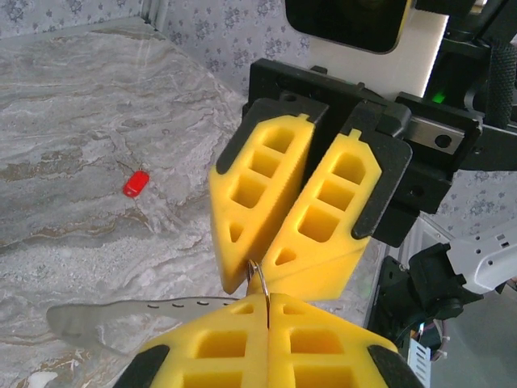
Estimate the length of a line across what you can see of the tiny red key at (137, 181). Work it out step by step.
True size ~ 4.6 cm
Opposite edges: (126, 196), (145, 171)
Apparent size = sqrt((145 - 126)**2 + (196 - 171)**2) = 31 px
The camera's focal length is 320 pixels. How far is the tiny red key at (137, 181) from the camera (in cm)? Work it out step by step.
Depth = focal length * true size / apparent size = 320 * 4.6 / 31 = 47.5 cm
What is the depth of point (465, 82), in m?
0.177
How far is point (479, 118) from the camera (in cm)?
12.4
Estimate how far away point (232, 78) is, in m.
0.785
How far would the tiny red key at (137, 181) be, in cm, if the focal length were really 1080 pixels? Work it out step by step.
Depth = focal length * true size / apparent size = 1080 * 4.6 / 31 = 160.3 cm
